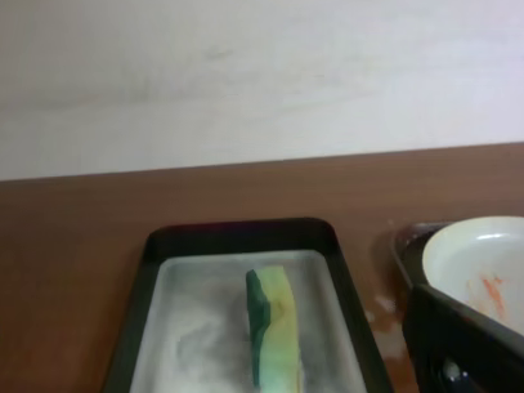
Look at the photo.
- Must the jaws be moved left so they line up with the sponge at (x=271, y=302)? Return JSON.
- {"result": false}
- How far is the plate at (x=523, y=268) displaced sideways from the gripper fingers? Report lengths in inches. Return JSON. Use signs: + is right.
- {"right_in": 11.5}
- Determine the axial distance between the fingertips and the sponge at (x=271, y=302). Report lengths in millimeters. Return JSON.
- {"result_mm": 167}
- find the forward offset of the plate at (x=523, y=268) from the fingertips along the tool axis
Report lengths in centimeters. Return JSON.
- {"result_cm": 22.5}
